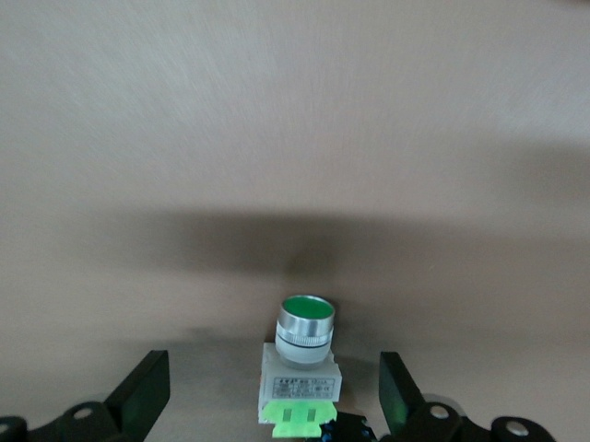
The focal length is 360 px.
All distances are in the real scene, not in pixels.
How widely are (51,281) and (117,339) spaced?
4.2cm

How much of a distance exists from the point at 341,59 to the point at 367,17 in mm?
22

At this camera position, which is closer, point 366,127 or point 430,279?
point 366,127

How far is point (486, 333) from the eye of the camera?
0.214 metres

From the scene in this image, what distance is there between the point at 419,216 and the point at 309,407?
0.110m

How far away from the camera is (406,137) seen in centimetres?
17.7

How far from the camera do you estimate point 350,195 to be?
179 millimetres

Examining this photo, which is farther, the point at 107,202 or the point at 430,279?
the point at 430,279

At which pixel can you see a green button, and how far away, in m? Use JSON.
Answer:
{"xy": [300, 364], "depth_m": 0.165}

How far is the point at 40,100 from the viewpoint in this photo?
5.80 inches

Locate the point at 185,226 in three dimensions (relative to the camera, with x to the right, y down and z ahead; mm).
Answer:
(-54, 1, 170)

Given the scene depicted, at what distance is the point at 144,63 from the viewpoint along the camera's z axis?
150 millimetres

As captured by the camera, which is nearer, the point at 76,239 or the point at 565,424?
the point at 76,239

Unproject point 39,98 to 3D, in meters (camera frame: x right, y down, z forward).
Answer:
(-0.108, -0.052, 0.147)

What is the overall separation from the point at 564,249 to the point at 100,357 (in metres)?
0.263

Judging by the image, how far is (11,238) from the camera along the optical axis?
6.25 inches

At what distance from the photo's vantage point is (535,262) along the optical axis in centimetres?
20.7

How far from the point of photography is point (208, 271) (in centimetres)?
17.7
